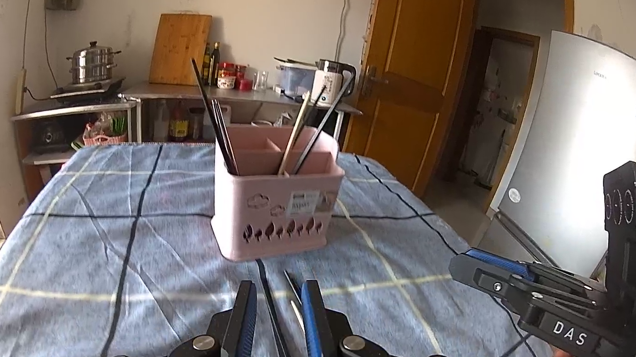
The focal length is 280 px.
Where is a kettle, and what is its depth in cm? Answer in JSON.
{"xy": [329, 75], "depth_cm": 124.1}
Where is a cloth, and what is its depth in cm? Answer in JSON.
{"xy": [112, 264], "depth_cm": 28.7}
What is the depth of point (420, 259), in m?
0.386
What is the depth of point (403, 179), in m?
1.840
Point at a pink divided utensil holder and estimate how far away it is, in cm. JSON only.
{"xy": [265, 214], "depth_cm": 32.3}
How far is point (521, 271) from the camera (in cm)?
13.0
